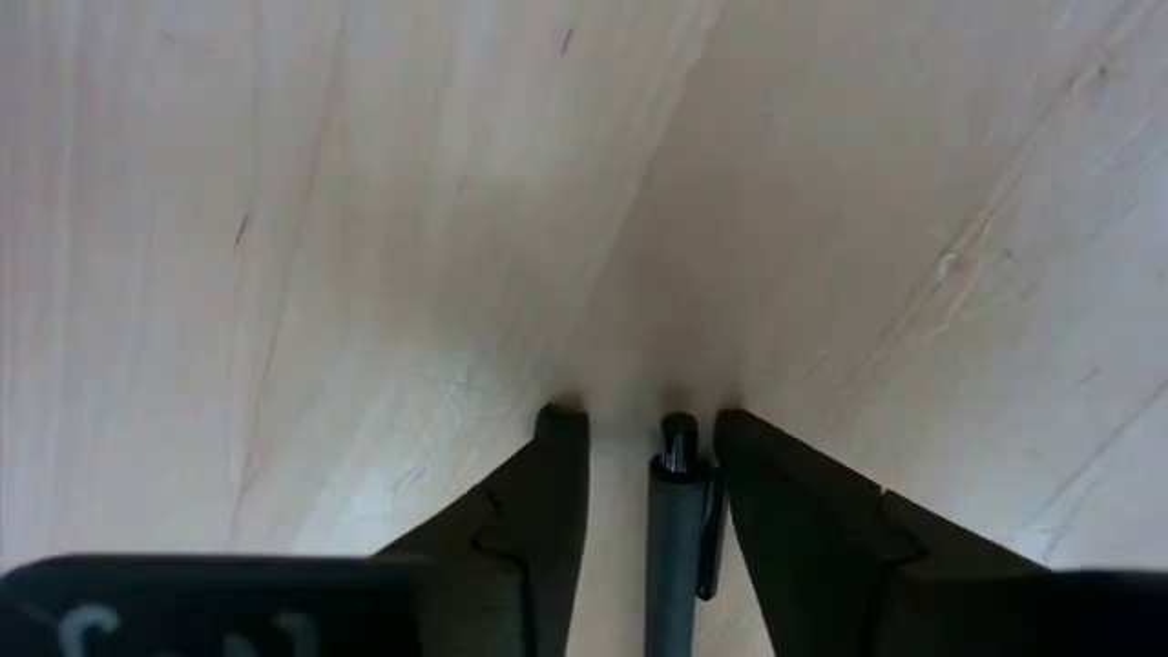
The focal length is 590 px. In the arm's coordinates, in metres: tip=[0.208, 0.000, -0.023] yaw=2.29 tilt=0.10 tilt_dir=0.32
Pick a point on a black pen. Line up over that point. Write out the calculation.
Black pen: pixel (676, 546)
Spot straight below the gripper: (643, 438)
Gap right in the picture ≈ 0.005 m
Gap up in the picture ≈ -0.011 m
Picture right, in the arm's axes = (cos(yaw), sin(yaw)) = (cos(2.29), sin(2.29)) = (-0.659, 0.752)
Picture up, in the arm's axes = (-sin(yaw), cos(yaw)) = (-0.752, -0.659)
Move = gap right · picture right + gap up · picture up = 0.005 · (-0.659, 0.752) + (-0.011) · (-0.752, -0.659) = (0.005, 0.011) m
New position = tip + move = (0.208, 0.000) + (0.005, 0.011) = (0.213, 0.011) m
Distance to move = √(0.005² + 0.011²) = 0.012 m
Lined up before moving (within 0.02 m)? 0.012 < 0.02, so yes
